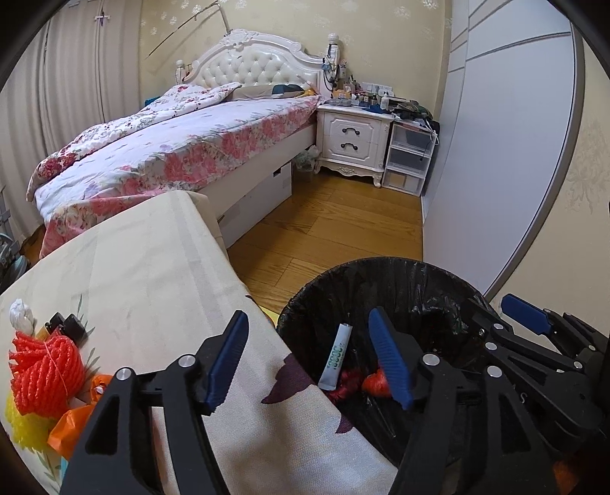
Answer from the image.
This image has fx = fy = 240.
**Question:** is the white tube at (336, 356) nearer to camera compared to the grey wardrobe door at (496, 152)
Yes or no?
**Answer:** Yes.

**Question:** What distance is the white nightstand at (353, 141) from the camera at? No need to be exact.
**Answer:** 1501 mm.

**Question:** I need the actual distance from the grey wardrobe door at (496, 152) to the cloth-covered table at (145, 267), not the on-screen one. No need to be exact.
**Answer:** 775 mm.

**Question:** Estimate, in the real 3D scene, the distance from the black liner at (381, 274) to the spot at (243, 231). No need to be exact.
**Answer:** 1008 mm.

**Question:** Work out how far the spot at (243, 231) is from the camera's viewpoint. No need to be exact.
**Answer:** 1197 mm.

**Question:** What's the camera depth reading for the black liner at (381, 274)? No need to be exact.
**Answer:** 302 mm.

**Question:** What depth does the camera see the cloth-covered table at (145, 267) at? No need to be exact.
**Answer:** 187 mm.

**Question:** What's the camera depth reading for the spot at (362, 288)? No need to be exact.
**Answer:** 301 mm.

